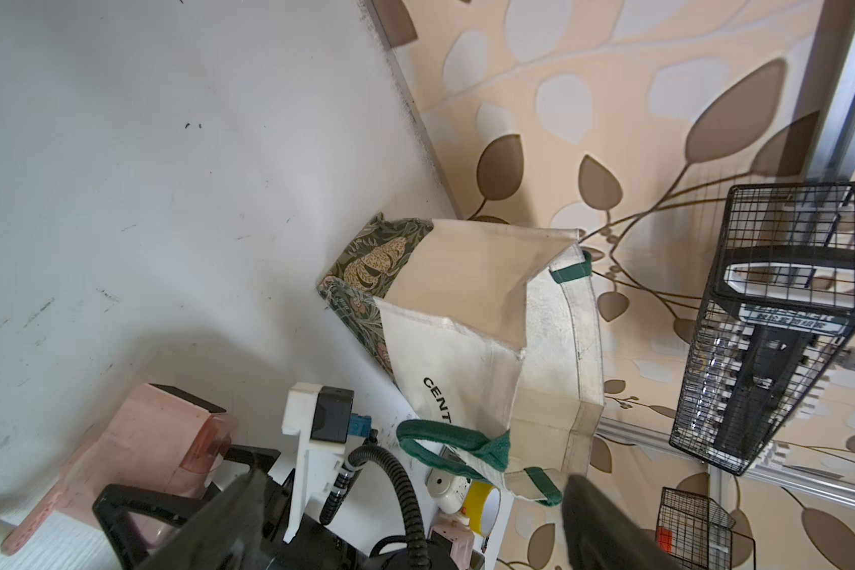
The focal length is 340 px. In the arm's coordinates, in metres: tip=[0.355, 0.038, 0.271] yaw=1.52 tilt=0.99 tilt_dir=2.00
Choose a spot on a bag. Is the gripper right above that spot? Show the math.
Bag: at (466, 301)
Going straight down, the gripper lands at: (134, 362)
Offset right in the image ~ 0.173 m
Offset up in the image ~ 0.038 m
Image right, in the arm's axes = (cos(yaw), sin(yaw)) = (cos(1.52), sin(1.52)) = (0.051, 0.999)
Image up, in the arm's axes = (-sin(yaw), cos(yaw)) = (-0.999, 0.051)
Move = offset right * image right + offset up * image up = 0.173 * (0.051, 0.999) + 0.038 * (-0.999, 0.051) = (-0.029, 0.175) m
Goal = tip + move = (0.355, 0.038) + (-0.029, 0.175) = (0.326, 0.213) m
Distance to move = sqrt((-0.029)**2 + 0.175**2) = 0.177 m
Lined up (within 0.02 m)? 0.177 >= 0.02, so no
